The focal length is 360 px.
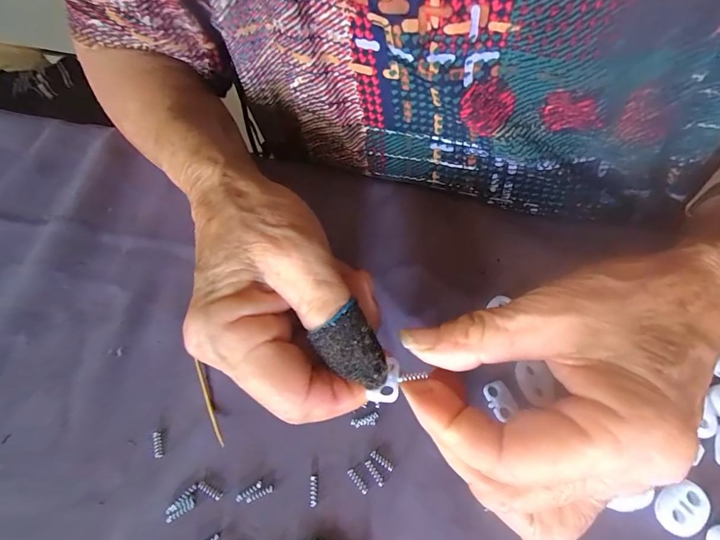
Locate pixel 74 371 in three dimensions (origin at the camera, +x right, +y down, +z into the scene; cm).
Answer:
(-14.9, 5.3, 18.8)

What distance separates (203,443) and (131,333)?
0.246 ft

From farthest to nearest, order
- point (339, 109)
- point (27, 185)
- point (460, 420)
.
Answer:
point (27, 185) → point (339, 109) → point (460, 420)

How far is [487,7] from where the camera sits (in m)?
0.138

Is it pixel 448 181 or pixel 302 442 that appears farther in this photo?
pixel 448 181

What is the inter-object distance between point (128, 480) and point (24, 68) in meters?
0.713

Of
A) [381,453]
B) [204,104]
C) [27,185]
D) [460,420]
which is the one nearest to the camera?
[460,420]

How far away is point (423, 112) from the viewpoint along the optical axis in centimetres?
18.4

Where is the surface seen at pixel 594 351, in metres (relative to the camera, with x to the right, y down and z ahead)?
(0.078, 0.027, 0.119)

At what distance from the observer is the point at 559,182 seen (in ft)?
0.618

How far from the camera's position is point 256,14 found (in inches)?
7.62

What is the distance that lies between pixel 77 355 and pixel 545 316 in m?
0.228

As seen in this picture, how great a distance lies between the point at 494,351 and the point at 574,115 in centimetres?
11.5

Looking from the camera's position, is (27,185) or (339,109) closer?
(339,109)

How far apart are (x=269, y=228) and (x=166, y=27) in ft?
0.528

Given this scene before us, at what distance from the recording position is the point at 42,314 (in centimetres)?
20.3

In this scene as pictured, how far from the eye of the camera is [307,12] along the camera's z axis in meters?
0.170

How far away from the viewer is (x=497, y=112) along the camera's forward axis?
0.169 metres

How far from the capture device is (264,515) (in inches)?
6.17

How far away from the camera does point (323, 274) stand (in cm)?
13.0

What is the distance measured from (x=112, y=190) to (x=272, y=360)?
199 mm

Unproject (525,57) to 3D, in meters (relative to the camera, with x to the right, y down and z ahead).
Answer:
(0.069, -0.088, 0.149)
